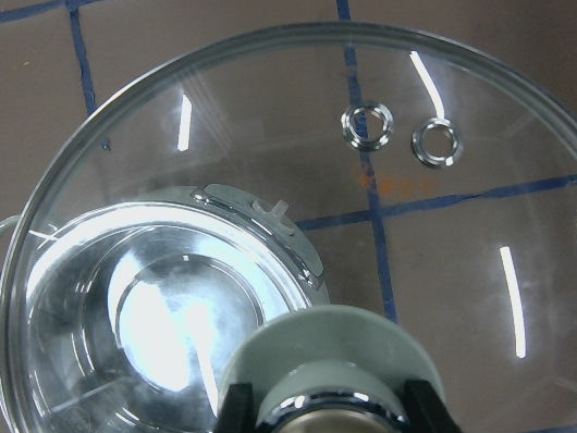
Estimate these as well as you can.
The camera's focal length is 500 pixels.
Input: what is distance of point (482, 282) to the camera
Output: Around 45.9 cm.
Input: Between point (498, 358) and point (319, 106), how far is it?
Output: Around 28.6 cm.
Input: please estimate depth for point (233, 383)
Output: Around 15.2 cm.
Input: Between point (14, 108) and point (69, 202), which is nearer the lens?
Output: Point (69, 202).
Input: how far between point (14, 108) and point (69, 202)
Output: Around 33.3 cm.
